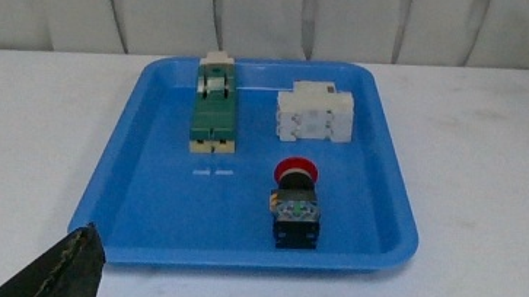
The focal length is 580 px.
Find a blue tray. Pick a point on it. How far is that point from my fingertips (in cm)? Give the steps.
Where the fingertips would meet: pixel (327, 233), depth ≈ 10.2 cm
Blue tray: pixel (168, 204), depth ≈ 50.8 cm
Forward = object depth - fingertip depth = 50.8 - 10.2 = 40.6 cm
Right of the fingertips ≈ -10.3 cm
Down from the fingertips ≈ 6.1 cm
Distance = sqrt(forward^2 + right^2 + down^2) = sqrt(40.6^2 + (-10.3)^2 + 6.1^2) = 42.3 cm
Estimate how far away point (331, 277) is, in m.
0.442
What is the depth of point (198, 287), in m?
0.430
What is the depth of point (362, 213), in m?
0.500
